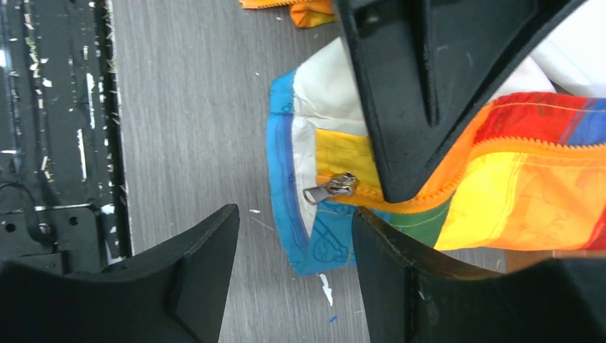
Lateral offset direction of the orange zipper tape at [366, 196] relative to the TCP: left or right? Right
